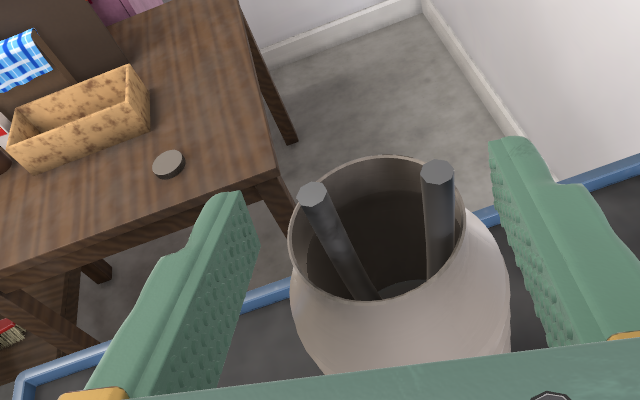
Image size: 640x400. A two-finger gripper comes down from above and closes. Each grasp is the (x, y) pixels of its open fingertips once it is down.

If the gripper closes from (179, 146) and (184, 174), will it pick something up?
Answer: No

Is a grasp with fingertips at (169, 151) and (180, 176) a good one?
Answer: Yes

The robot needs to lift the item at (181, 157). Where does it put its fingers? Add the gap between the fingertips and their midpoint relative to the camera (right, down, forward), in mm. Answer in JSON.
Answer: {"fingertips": [[151, 179], [188, 153]], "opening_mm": 85, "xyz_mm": [-285, -64, 1030]}

